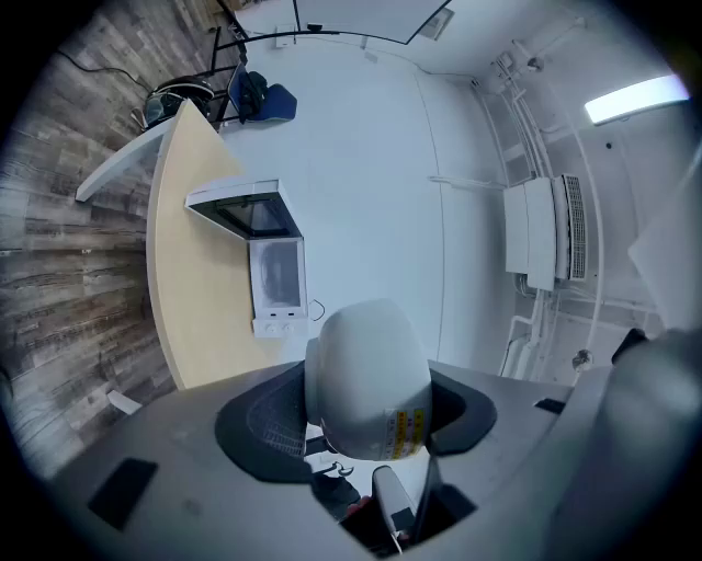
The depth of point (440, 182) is 1.26 m.
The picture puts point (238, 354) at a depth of 0.48 m.
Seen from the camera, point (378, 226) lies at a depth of 1.21 m.
